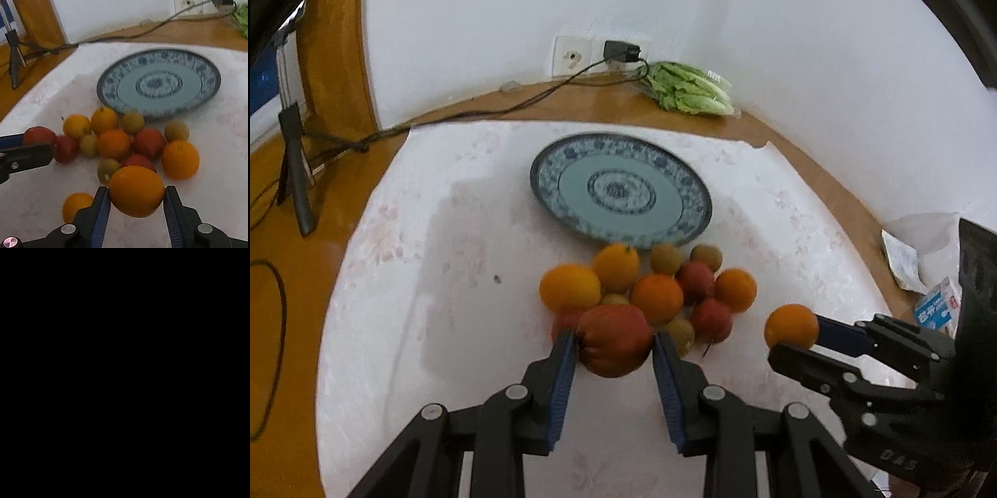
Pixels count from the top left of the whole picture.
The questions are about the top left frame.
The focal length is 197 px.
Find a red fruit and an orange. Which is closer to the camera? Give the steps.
Red fruit: at (38, 135), depth ≈ 15.3 cm
Orange: at (136, 191), depth ≈ 10.6 cm
Compare the depths: 10.6 < 15.3
Closer: orange
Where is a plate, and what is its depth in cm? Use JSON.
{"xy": [207, 76], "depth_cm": 25.7}
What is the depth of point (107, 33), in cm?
49.2
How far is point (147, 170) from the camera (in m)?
0.117
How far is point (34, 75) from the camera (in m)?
0.412
